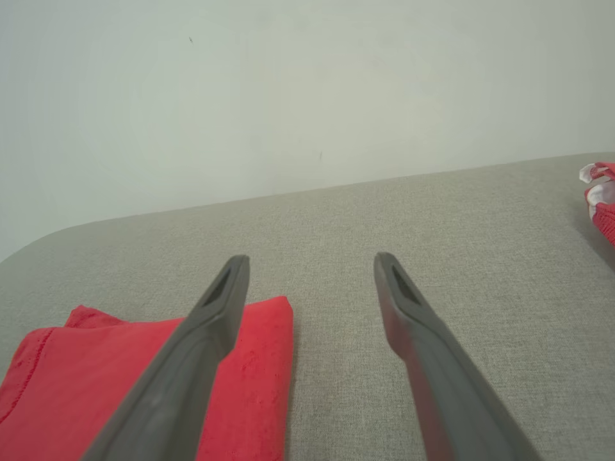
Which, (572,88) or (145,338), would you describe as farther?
(572,88)

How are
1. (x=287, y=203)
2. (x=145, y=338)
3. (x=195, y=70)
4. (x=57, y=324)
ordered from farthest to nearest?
(x=195, y=70), (x=287, y=203), (x=57, y=324), (x=145, y=338)

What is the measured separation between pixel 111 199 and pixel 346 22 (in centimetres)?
63.5

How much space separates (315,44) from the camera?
1.793 ft

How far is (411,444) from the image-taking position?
0.527 feet

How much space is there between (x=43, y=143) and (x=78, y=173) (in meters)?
0.091

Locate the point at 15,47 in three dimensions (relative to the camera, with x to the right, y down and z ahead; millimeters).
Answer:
(-562, -352, 627)

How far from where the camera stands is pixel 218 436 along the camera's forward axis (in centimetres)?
16.5

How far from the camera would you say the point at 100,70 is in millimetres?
625

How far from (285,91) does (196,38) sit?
0.565 feet

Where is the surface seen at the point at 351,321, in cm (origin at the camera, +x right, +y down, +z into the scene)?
(3.3, 6.9, 23.4)

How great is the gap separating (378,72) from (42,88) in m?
0.664

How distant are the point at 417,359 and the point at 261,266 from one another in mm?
259

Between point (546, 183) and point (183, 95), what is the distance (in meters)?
0.609

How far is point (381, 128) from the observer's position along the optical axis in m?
0.592

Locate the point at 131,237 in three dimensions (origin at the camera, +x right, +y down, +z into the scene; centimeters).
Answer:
(-25.2, 1.1, 46.0)

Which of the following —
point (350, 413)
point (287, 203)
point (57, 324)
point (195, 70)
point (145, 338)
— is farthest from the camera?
point (195, 70)

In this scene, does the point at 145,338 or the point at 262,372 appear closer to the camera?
the point at 262,372

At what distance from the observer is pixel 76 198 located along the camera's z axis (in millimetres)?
782

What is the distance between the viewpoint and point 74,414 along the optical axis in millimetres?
191

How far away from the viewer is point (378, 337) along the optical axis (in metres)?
0.218

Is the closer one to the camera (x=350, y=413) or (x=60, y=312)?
(x=350, y=413)

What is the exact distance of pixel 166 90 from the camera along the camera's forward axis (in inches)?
24.56
